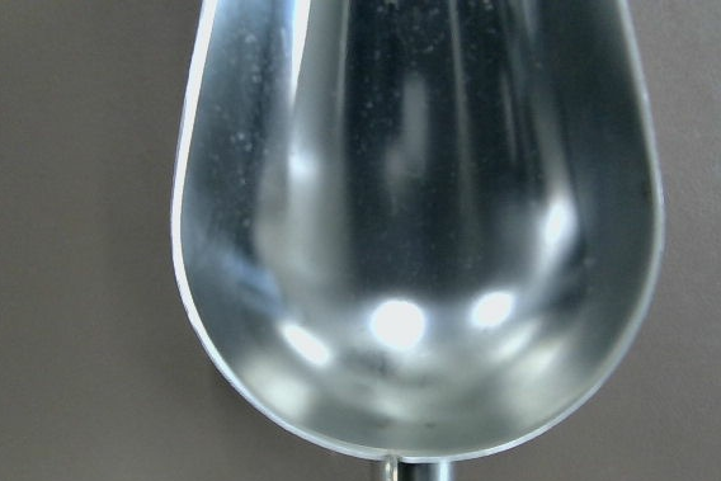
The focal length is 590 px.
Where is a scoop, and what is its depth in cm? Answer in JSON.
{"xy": [416, 191], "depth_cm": 14.7}
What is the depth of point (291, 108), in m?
0.143
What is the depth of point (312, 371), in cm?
13.3
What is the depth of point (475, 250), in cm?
14.6
